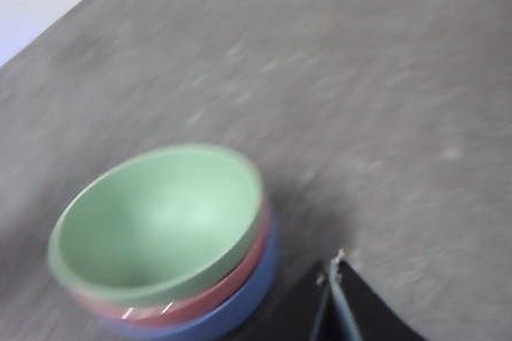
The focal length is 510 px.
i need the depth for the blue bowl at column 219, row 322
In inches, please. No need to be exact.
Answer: about 15 in
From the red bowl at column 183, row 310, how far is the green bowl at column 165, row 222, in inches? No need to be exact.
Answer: about 5 in
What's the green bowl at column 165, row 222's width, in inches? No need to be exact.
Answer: about 6 in
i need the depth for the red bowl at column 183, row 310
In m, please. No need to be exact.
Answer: about 0.34 m
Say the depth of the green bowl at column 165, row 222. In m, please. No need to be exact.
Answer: about 0.46 m
